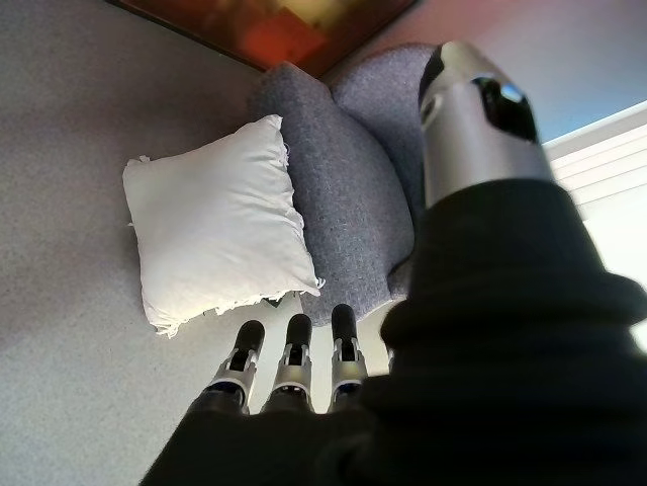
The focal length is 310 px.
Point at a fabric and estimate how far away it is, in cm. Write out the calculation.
Position in the image: (218, 227)
Endpoints: (197, 149), (234, 307)
Span in pixels = √((234 − 197)² + (307 − 149)²) = 162 px
True span ≈ 33.2 cm
Distance from the camera = focal length × true span ÷ span in pixels = 310 × 33.2 ÷ 162 = 63.5 cm
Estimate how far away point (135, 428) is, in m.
0.57
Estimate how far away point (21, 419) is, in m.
0.46
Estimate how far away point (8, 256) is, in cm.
50.9
